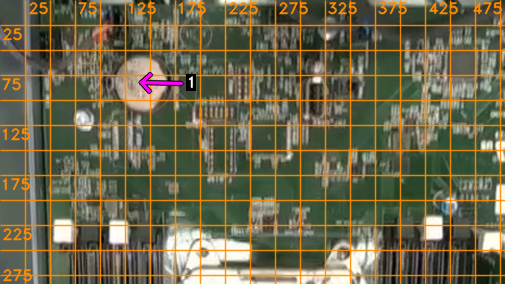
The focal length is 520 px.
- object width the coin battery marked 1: 0.022 m
